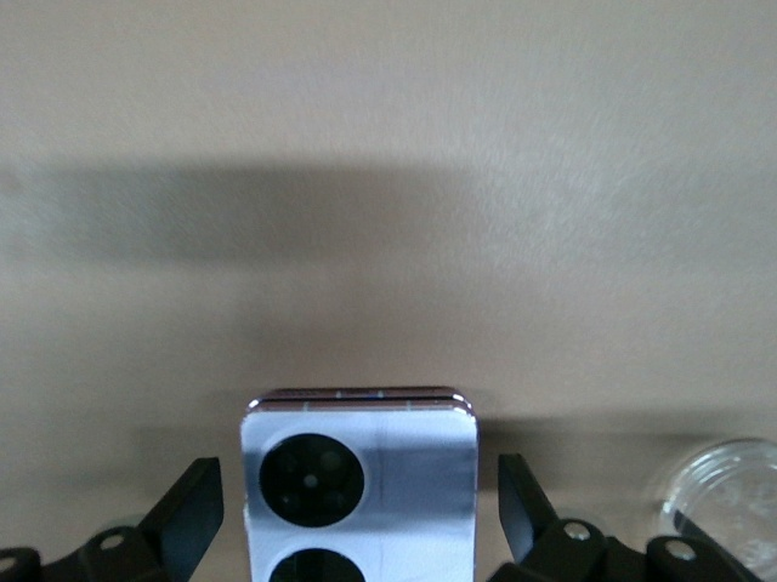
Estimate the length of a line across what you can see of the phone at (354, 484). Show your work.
Real span ≈ 7.3 cm
Edges: (245, 484), (476, 484)
Apparent span = 476 − 245 = 231 px
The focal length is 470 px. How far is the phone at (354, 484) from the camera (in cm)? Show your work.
Depth = focal length × real span / apparent span = 470 × 7.3 / 231 = 14.9 cm
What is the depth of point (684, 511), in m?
0.161
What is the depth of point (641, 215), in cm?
14.6
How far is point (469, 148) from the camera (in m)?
0.143
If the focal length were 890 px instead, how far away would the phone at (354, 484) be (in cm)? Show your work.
Depth = focal length × real span / apparent span = 890 × 7.3 / 231 = 28.1 cm
